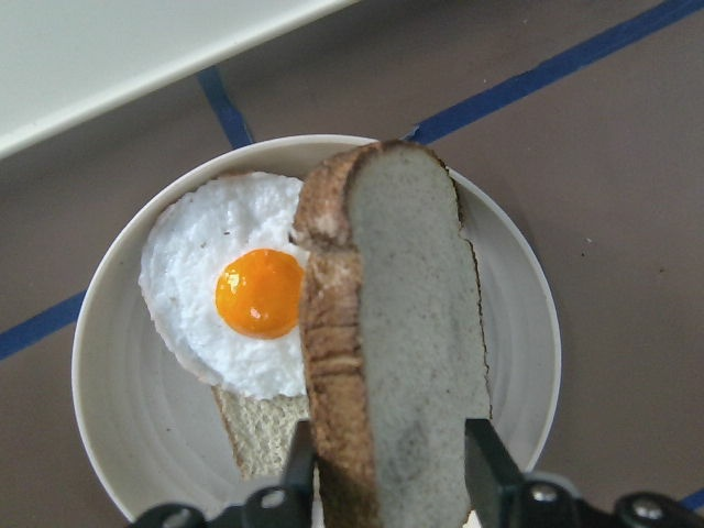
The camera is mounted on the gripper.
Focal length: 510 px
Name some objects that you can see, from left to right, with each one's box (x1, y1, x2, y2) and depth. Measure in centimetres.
1. white plate: [73, 135, 560, 519]; 21.9 cm
2. fried egg: [139, 173, 308, 399]; 19.1 cm

